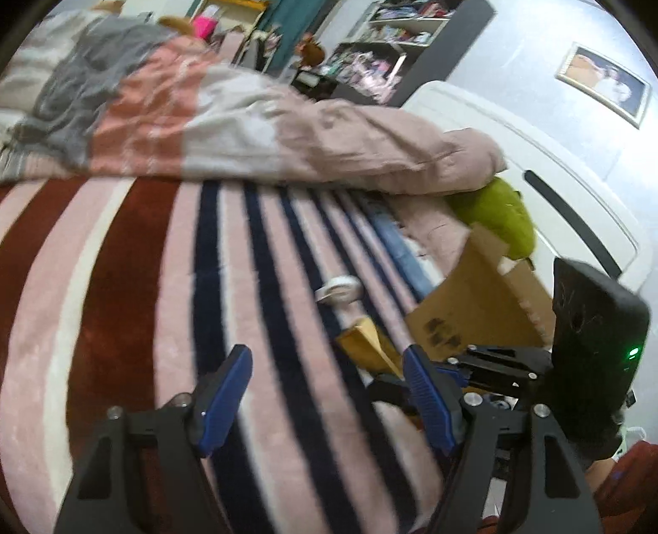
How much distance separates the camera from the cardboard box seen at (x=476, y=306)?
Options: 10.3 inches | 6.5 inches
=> 10.3 inches
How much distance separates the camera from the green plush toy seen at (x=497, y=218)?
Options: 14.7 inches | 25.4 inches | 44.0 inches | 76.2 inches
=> 25.4 inches
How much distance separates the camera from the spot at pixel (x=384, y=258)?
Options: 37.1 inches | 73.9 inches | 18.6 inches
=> 18.6 inches
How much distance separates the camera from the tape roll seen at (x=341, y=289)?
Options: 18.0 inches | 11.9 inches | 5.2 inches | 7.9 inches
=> 11.9 inches
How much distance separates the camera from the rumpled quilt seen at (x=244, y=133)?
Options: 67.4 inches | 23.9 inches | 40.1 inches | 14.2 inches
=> 14.2 inches
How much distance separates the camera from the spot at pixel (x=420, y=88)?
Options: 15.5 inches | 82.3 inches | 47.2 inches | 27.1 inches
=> 47.2 inches
